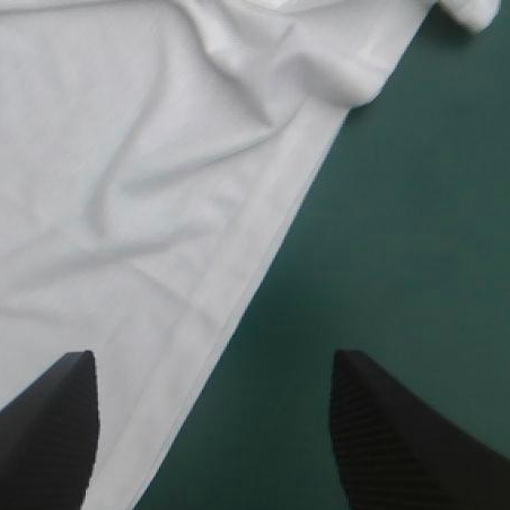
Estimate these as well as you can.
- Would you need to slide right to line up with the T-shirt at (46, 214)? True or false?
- False
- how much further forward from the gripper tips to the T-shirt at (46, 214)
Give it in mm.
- About 179 millimeters
